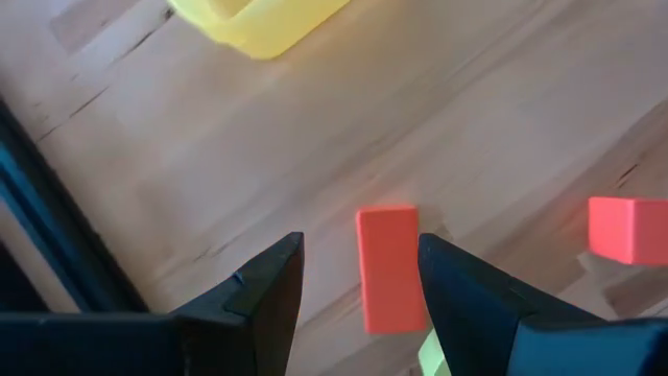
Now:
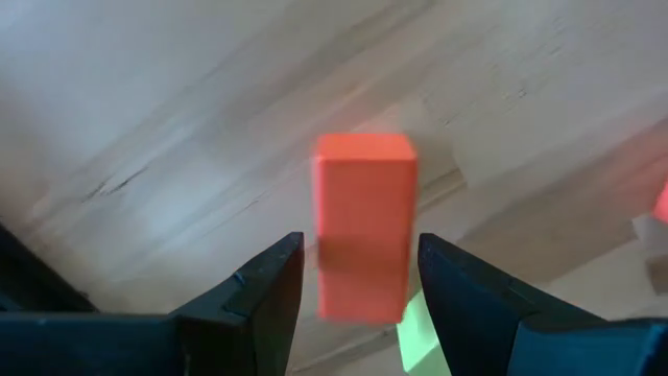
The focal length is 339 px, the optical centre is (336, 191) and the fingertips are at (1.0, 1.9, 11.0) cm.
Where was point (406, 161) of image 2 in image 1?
[410, 209]
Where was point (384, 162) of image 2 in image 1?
[397, 209]
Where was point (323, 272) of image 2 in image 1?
[366, 298]
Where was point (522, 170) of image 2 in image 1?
[488, 225]
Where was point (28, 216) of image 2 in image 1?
[153, 276]
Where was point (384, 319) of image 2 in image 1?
[411, 330]
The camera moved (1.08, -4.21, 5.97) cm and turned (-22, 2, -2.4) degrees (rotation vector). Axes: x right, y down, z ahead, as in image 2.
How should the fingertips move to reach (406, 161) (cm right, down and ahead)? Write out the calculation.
In image 1: (410, 209)
Lens distortion: small
Corrected for the turn = (410, 209) rotated by (22, -2, 2.4) degrees = (403, 78)
Disparity in y = 78 - 161 = -83 px
Pixels from centre = 78 - 191 = -113 px
Depth = (focal length · move down - pixels from centre · move ahead) / disparity = (339 · (-4.21) - (-113) · 5.97) / (-83) = (-1427.19 - (-674.61)) / (-83) = -752.58 / (-83) = 9.1 cm
Right of the camera = (x - centre x) · depth / focal length = (406 - 336) · 9.1 / 339 = 1.9 cm
Down from the camera = (y - centre y) · depth / focal length = (161 - 191) · 9.1 / 339 = -0.8 cm
From the fingertips = (right, down, depth) - fingertips = (1.9, -0.8, 9.1) - (1.0, 1.9, 11.0) = (0.9, -2.7, -1.9) cm
If I closed now, would that point be between the fingertips? no
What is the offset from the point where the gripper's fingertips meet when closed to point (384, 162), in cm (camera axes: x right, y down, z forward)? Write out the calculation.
In image 1: (397, 209)
Lens distortion: small
Corrected for the turn = (397, 209) rotated by (22, -2, 2.4) degrees = (390, 77)
Disparity in y = 77 - 162 = -85 px
Pixels from centre = 77 - 191 = -114 px
Depth = (focal length · move down - pixels from centre · move ahead) / disparity = (339 · (-4.21) - (-114) · 5.97) / (-85) = (-1427.19 - (-680.58)) / (-85) = -746.61 / (-85) = 8.8 cm
Right of the camera = (x - centre x) · depth / focal length = (384 - 336) · 8.8 / 339 = 1.2 cm
Down from the camera = (y - centre y) · depth / focal length = (162 - 191) · 8.8 / 339 = -0.8 cm
From the fingertips = (right, down, depth) - fingertips = (1.2, -0.8, 8.8) - (1.0, 1.9, 11.0) = (0.2, -2.7, -2.2) cm
If I closed now, would that point be between the fingertips? no
